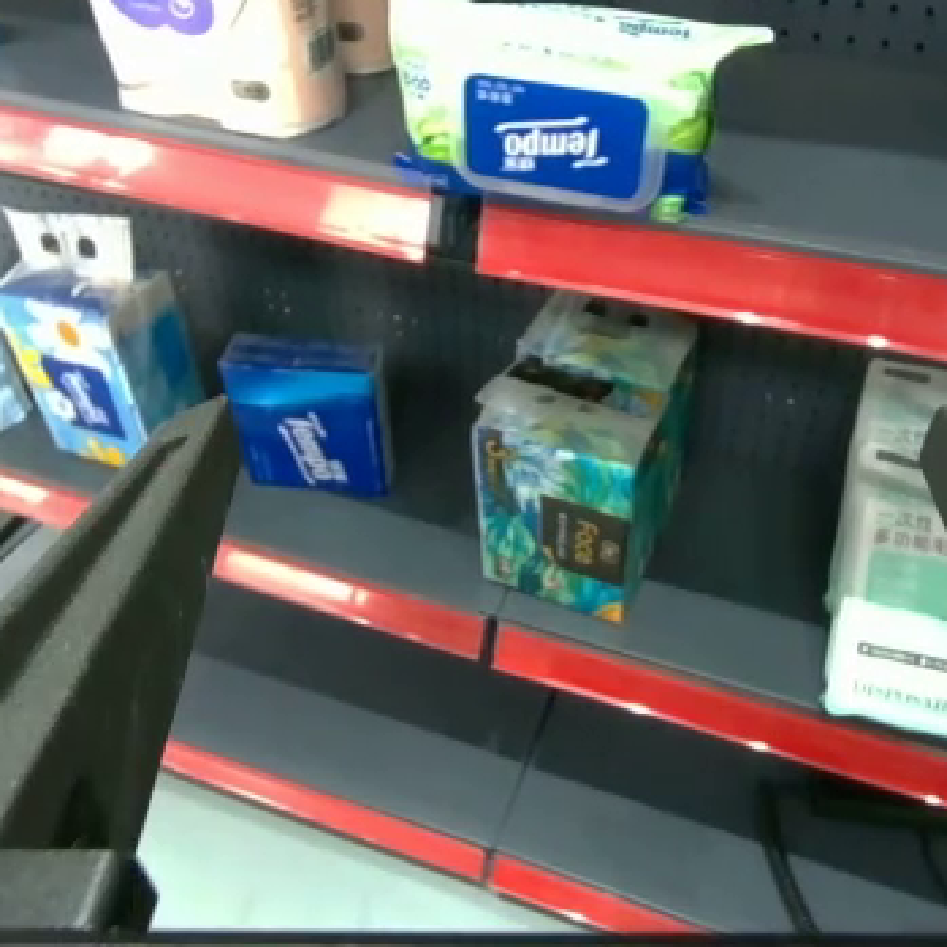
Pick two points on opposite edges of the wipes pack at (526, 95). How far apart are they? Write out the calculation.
Actual size ≈ 15.6 cm
Edges: (400, 75), (708, 124)
Size in the image = √((708 − 400)² + (124 − 75)²) = 312 px
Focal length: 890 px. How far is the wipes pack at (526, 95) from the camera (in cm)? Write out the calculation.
Depth = focal length × actual size ÷ size in the image = 890 × 15.6 ÷ 312 = 44.5 cm
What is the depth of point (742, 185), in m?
0.500
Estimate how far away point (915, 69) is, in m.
0.630
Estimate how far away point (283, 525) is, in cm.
84.0
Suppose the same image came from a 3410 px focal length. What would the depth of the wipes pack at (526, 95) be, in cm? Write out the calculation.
Depth = focal length × actual size ÷ size in the image = 3410 × 15.6 ÷ 312 = 170.5 cm
